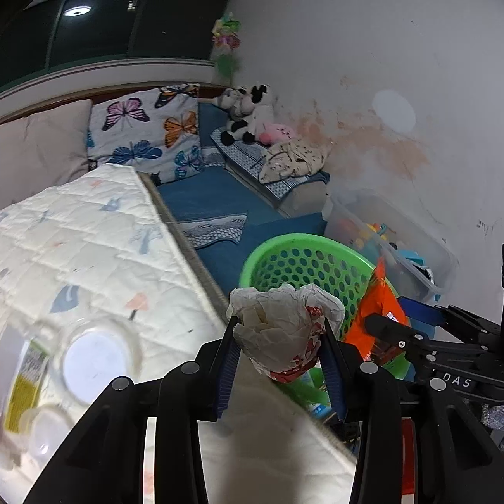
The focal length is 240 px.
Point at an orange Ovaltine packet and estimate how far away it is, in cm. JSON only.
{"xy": [379, 300], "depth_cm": 20.2}
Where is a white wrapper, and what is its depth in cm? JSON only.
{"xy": [282, 326], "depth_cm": 10.3}
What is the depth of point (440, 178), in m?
0.65
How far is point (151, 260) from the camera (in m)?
0.27
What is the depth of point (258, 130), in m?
1.04
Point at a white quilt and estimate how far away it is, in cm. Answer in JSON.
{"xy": [88, 245], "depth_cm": 25.6}
